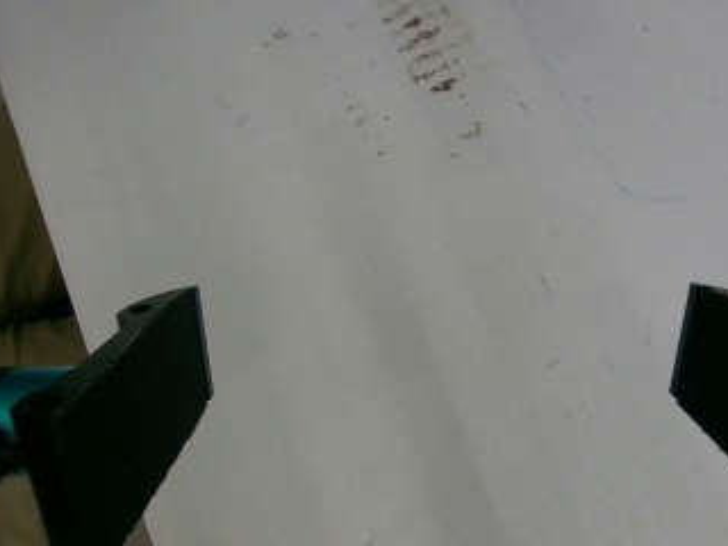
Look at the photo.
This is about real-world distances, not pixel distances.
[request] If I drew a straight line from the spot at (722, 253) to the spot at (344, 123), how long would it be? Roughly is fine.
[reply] I get 22 centimeters.
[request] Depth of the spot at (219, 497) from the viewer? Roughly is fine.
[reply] About 25 centimeters from the camera.
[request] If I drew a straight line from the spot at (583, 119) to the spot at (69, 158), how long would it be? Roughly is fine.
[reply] It comes to 30 centimeters.
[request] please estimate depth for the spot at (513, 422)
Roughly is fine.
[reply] I'd say 25 centimeters.
